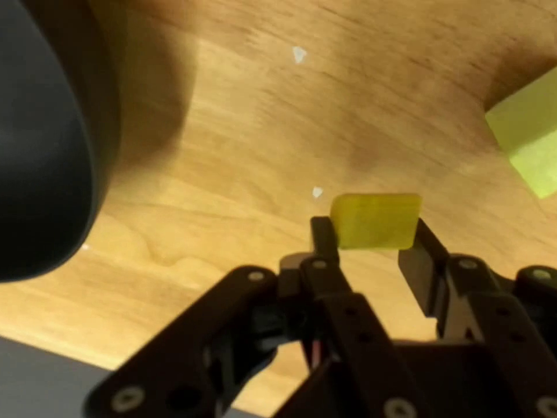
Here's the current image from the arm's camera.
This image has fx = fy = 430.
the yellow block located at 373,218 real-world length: 3 cm
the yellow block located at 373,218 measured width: 2 cm
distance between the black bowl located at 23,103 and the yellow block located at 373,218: 17 cm
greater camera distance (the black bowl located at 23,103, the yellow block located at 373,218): the black bowl
